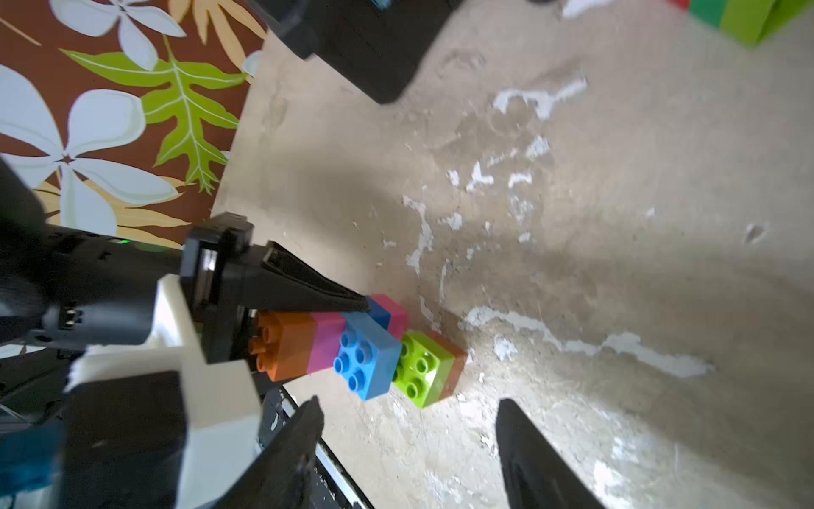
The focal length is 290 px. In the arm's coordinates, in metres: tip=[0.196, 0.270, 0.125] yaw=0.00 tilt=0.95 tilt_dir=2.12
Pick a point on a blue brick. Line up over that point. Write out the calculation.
Blue brick: pixel (366, 361)
Spot straight below the gripper: (510, 386)
Offset right in the image ≈ -0.054 m
Offset up in the image ≈ 0.014 m
Image right, in the arm's axes = (cos(yaw), sin(yaw)) = (cos(0.00), sin(0.00)) = (1.000, 0.000)
Image up, in the arm's axes = (-sin(yaw), cos(yaw)) = (0.000, 1.000)
Move = offset right × image right + offset up × image up = -0.054 × (1.000, 0.000) + 0.014 × (0.000, 1.000) = (-0.054, 0.014) m
Target = tip + move = (0.196, 0.270) + (-0.054, 0.014) = (0.142, 0.284) m
Length of the move = √((-0.054)² + 0.014²) = 0.056 m
Lined up before the move (within 0.02 m)? 0.056 ≥ 0.02, so no
